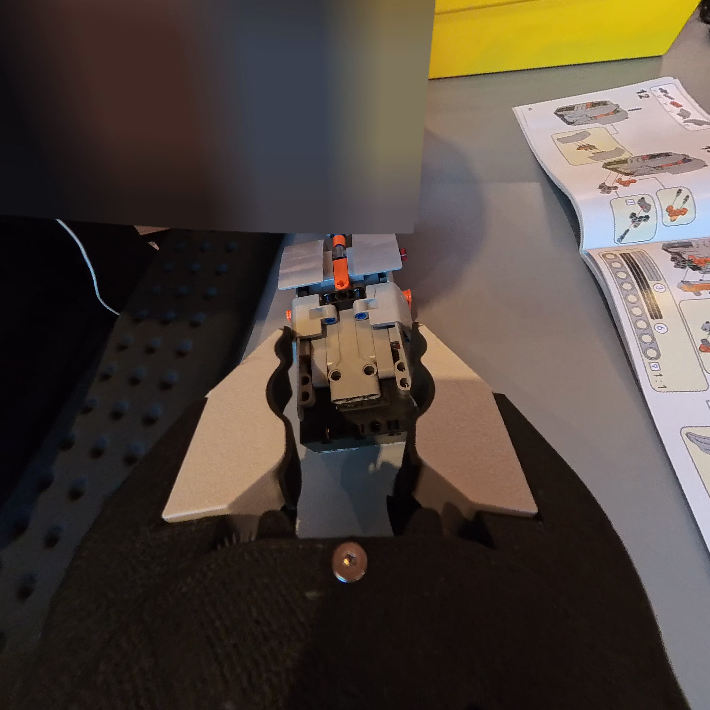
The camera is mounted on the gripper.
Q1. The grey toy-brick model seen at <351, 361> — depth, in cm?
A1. Maybe 14.3 centimetres.

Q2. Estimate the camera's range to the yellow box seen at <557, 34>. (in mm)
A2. Somewhere near 273 millimetres.

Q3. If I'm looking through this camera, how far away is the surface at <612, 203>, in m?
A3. The camera is 0.191 metres from the surface at <612, 203>.

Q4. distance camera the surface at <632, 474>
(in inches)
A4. It's 5.5 inches away.

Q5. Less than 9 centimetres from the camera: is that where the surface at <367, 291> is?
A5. Nope.

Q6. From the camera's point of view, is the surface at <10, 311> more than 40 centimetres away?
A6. Nope.

